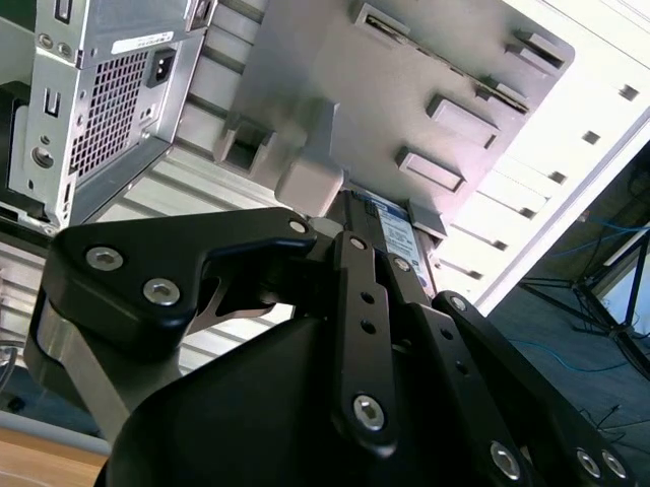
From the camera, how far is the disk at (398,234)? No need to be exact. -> 31cm
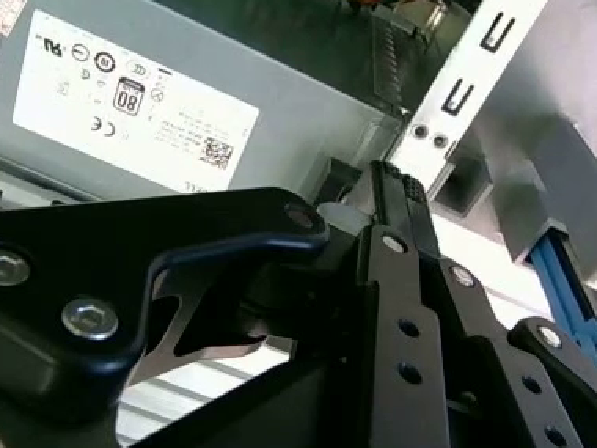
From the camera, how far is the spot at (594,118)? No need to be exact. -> 36cm
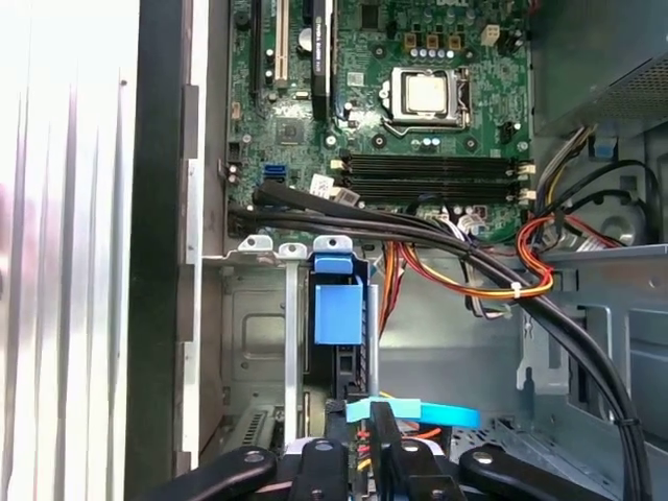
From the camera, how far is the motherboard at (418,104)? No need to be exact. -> 33cm
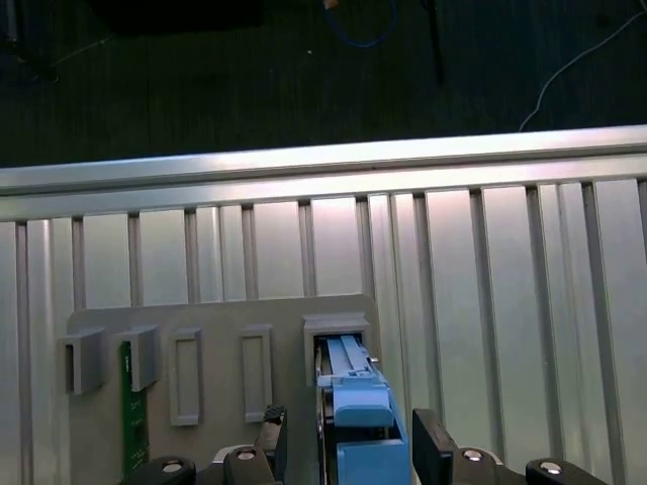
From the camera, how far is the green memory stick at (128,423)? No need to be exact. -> 24cm
